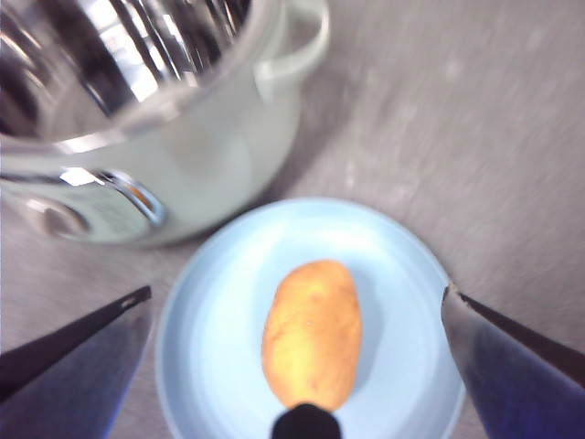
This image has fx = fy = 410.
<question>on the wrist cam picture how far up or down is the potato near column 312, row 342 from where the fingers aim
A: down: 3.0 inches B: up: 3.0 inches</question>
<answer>A</answer>
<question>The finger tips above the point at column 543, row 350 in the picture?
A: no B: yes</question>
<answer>B</answer>
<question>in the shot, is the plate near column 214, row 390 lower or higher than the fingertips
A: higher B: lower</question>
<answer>B</answer>
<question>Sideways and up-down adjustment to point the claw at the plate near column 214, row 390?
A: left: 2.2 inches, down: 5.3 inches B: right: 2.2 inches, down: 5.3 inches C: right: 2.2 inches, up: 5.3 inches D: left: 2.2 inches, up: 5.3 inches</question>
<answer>A</answer>
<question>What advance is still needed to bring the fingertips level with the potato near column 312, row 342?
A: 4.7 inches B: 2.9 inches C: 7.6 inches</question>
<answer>B</answer>
